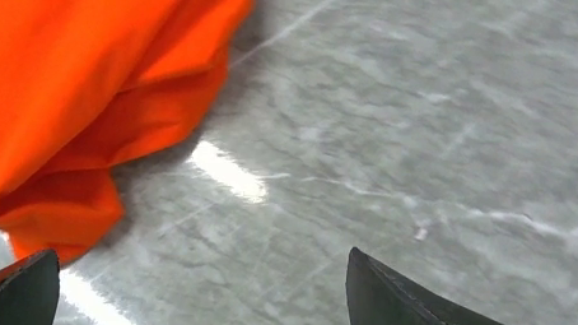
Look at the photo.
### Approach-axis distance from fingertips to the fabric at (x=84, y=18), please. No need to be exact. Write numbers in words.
seventeen centimetres

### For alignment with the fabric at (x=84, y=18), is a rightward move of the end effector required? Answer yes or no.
no

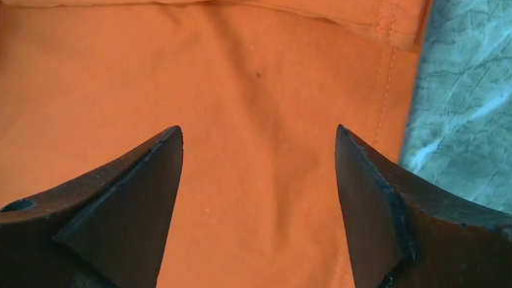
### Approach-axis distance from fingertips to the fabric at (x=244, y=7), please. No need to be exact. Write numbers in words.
eleven centimetres

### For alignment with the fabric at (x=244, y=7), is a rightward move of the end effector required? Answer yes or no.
no

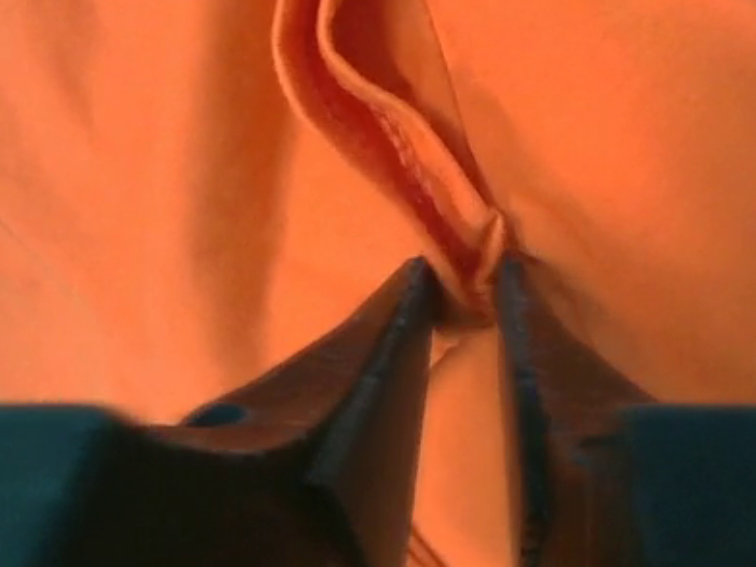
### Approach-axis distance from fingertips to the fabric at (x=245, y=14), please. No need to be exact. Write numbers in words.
four centimetres

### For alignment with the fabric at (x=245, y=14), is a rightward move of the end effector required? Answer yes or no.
no

